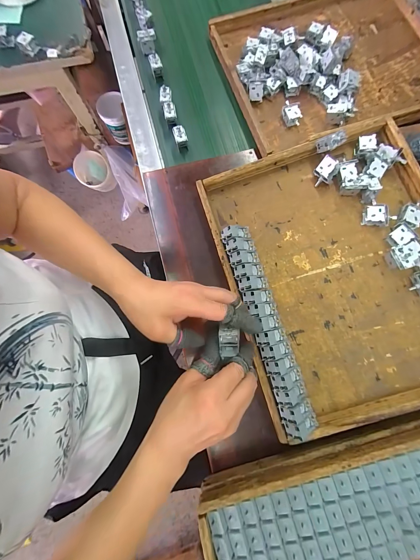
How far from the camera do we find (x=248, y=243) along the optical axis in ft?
1.446

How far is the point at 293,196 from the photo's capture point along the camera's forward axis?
458 millimetres

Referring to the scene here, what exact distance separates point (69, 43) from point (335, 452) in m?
0.989

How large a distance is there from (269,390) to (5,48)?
91.6 cm

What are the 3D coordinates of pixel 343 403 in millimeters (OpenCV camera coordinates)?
(234, 211, 400)

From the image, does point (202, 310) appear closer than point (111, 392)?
Yes

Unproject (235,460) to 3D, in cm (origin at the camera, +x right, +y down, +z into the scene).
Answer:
(4.8, 31.3, 42.4)

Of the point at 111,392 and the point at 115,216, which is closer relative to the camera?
the point at 111,392

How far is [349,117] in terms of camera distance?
1.548 ft

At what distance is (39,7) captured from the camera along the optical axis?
0.570 meters

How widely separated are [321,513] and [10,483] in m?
0.384

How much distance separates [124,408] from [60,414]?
140mm

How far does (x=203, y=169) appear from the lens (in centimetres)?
51.5

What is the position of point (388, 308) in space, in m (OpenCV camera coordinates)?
(0.322, 0.050, 0.403)

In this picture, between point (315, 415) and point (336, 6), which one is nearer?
point (315, 415)

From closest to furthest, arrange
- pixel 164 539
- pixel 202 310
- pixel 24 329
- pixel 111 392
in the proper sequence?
pixel 24 329
pixel 202 310
pixel 111 392
pixel 164 539

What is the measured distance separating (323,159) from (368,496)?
1.789 ft

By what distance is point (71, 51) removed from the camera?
21.54 inches

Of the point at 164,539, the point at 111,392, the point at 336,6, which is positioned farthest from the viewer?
the point at 164,539

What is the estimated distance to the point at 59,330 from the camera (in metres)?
0.242

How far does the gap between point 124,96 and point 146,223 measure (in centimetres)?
75.7

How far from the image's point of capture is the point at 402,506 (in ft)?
1.080

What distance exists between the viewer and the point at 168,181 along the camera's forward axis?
0.517 meters
